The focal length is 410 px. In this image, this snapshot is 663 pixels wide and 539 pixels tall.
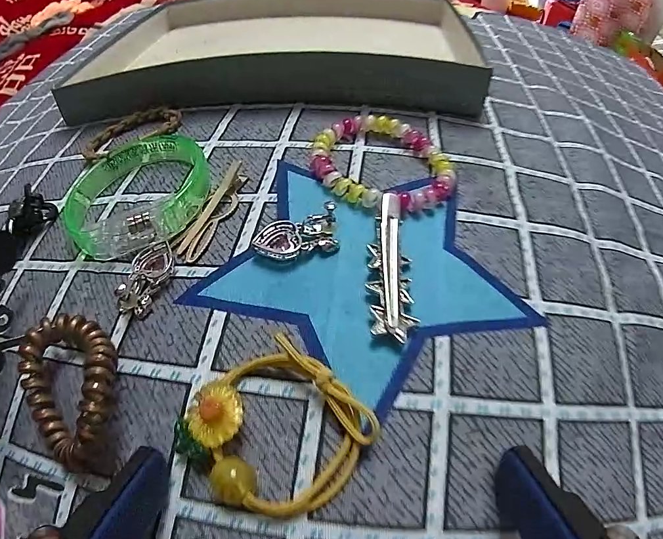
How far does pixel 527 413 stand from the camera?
11.7cm

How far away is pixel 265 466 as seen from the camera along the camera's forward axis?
0.11 meters

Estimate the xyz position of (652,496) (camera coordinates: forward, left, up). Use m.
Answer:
(0.093, -0.117, -0.075)

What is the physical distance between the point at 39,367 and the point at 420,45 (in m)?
0.35

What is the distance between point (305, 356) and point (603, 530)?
0.10 meters

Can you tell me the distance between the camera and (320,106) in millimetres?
231

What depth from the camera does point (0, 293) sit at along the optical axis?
15.1 centimetres

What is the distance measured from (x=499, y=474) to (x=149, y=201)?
7.32 inches

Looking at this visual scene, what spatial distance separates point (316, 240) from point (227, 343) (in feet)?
0.17

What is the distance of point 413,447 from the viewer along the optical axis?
0.366 ft

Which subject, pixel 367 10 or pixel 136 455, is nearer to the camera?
pixel 136 455

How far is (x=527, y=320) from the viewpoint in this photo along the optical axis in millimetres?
139

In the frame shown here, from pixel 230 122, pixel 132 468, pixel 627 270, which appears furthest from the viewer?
pixel 230 122

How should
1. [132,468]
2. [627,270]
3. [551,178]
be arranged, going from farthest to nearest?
[551,178], [627,270], [132,468]

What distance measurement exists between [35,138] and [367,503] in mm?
335

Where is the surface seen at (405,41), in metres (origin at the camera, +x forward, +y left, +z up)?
(0.309, -0.062, 0.201)

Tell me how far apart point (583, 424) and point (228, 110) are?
0.801 ft

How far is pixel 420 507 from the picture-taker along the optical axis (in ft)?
0.33

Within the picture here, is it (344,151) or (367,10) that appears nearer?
(344,151)

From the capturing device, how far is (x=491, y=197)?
0.18 metres

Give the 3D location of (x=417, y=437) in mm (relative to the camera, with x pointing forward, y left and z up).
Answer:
(113, -26, -50)

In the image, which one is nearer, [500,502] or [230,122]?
[500,502]

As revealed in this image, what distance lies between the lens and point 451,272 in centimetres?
15.3
